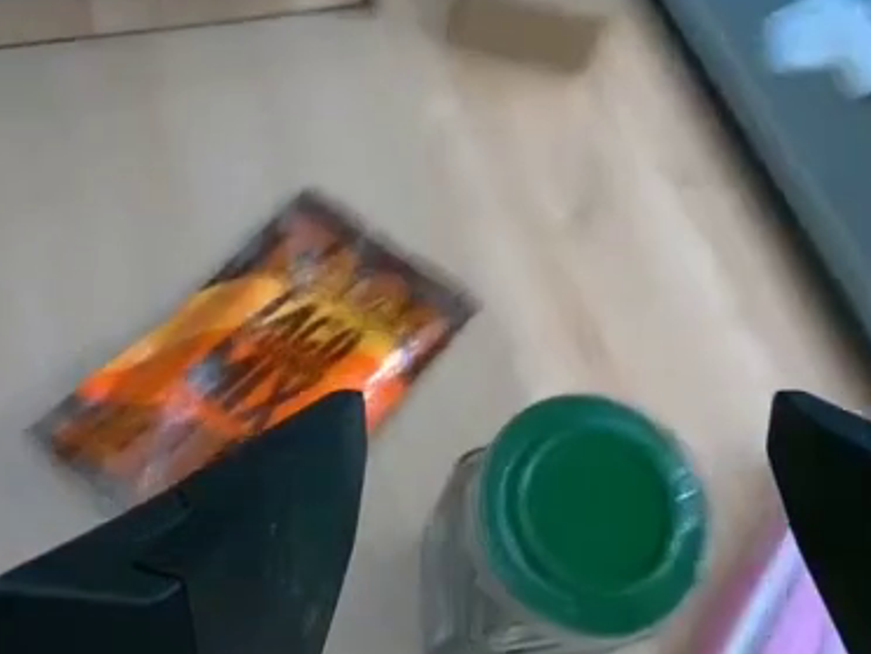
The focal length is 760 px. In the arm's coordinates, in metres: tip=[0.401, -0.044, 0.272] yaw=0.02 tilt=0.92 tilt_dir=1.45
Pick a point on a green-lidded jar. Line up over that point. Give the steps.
Green-lidded jar: pixel (567, 523)
Going straight down, the gripper lands at: (532, 479)
Offset right in the picture: about 0.007 m
Offset up in the picture: about -0.007 m
Picture right, in the arm's axes = (cos(yaw), sin(yaw)) = (cos(0.02), sin(0.02)) = (1.000, 0.020)
Picture up, in the arm's axes = (-sin(yaw), cos(yaw)) = (-0.020, 1.000)
Move = offset right * picture right + offset up * picture up = 0.007 * (1.000, 0.020) + (-0.007) * (-0.020, 1.000) = (0.007, -0.007) m
New position = tip + move = (0.401, -0.044) + (0.007, -0.007) = (0.408, -0.051) m
Distance to move = sqrt(0.007^2 + (-0.007)^2) = 0.010 m
Already lined up (within 0.02 m)? 0.010 < 0.02, so yes
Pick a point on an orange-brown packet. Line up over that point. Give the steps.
Orange-brown packet: pixel (324, 315)
Going straight down, the gripper lands at: (532, 479)
Offset right in the picture: about -0.047 m
Offset up in the picture: about 0.086 m
Picture right, in the arm's axes = (cos(yaw), sin(yaw)) = (cos(0.02), sin(0.02)) = (1.000, 0.020)
Picture up, in the arm's axes = (-sin(yaw), cos(yaw)) = (-0.020, 1.000)
Move = offset right * picture right + offset up * picture up = -0.047 * (1.000, 0.020) + 0.086 * (-0.020, 1.000) = (-0.049, 0.085) m
New position = tip + move = (0.401, -0.044) + (-0.049, 0.085) = (0.352, 0.041) m
Distance to move = sqrt((-0.049)^2 + 0.085^2) = 0.098 m
Already lined up (within 0.02 m)? 0.098 >= 0.02, so no
